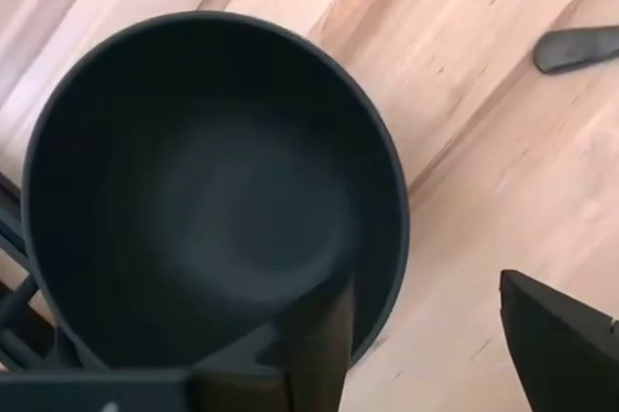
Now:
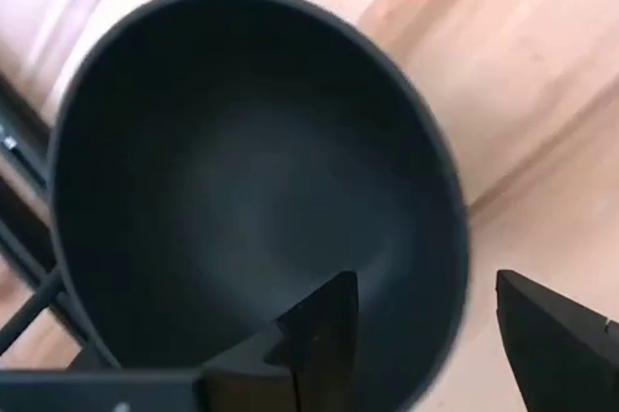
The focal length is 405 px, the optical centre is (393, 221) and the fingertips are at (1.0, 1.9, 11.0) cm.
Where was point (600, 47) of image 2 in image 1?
[486, 60]
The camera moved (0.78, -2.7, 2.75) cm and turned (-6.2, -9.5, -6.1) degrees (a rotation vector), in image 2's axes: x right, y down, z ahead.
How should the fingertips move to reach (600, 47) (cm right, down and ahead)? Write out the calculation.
Same point in image 1: (486, 60)
Lens distortion: small
Corrected for the turn = (486, 60) rotated by (6.2, 9.5, 6.1) degrees = (589, 11)
Shift in y = 11 - 47 = -36 px
Pixels from centre = 11 - 221 = -210 px
Depth = (focal length · move down - pixels from centre · move ahead) / shift = (405 · (-2.7) - (-210) · 2.75) / (-36) = (-1093.5 - (-577.5)) / (-36) = -516 / (-36) = 14.3 cm
Right of the camera ≈ 7.5 cm
Down from the camera ≈ -6.2 cm
From the fingertips = (right, down, depth) - fingertips = (7.5, -6.2, 14.3) - (1.0, 1.9, 11.0) = (6.5, -8.1, 3.3) cm
Is that point where the fingertips would close? no
